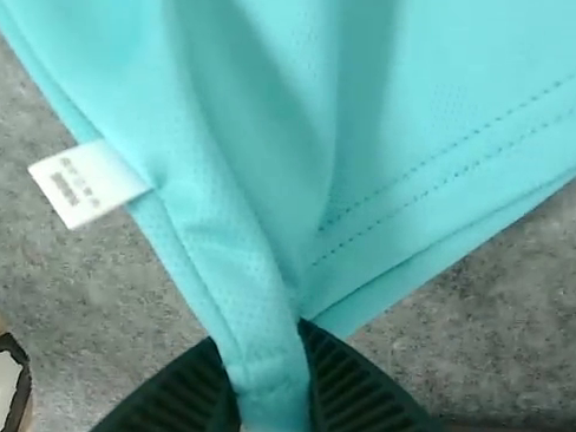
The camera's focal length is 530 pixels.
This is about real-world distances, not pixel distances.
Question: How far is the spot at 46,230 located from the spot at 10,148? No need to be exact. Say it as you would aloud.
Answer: thirty millimetres

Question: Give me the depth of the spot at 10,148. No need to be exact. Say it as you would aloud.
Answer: one hundred seventy-nine millimetres

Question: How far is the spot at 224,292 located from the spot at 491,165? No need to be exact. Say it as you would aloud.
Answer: seventy-five millimetres

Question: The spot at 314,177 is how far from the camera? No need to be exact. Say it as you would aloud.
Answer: one hundred forty-one millimetres

